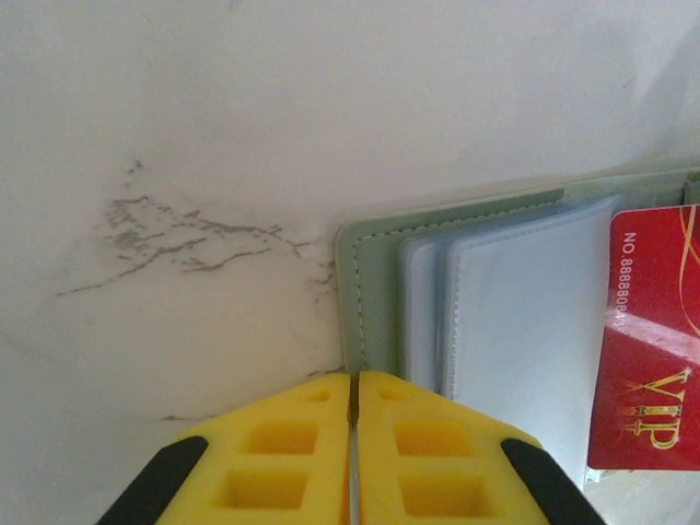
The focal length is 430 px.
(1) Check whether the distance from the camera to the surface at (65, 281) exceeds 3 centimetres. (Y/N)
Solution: Y
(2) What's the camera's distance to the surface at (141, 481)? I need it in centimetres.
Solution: About 5 centimetres
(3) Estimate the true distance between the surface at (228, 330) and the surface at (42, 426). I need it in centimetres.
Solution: About 3 centimetres
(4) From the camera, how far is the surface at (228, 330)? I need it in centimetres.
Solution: About 8 centimetres
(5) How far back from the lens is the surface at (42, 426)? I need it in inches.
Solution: About 3 inches
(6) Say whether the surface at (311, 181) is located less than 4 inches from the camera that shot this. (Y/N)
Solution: Y
